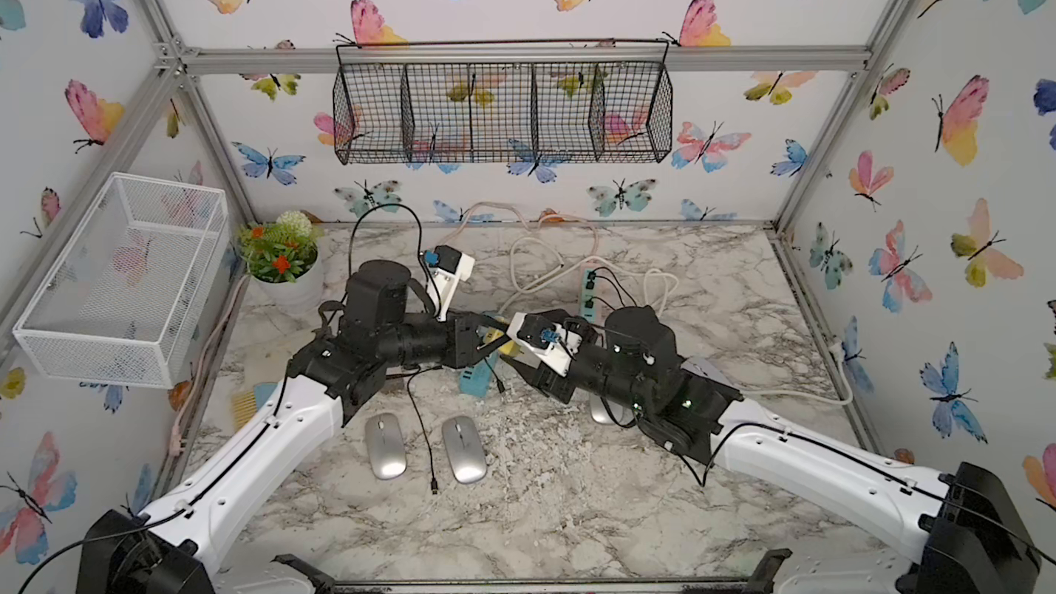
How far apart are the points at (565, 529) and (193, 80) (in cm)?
97.3
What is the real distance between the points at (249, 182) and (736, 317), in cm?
103.1
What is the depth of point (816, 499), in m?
0.499
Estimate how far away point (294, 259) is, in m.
0.986
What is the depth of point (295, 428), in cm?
50.5
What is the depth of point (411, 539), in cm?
82.8
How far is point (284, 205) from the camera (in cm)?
123.1
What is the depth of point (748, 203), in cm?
123.6
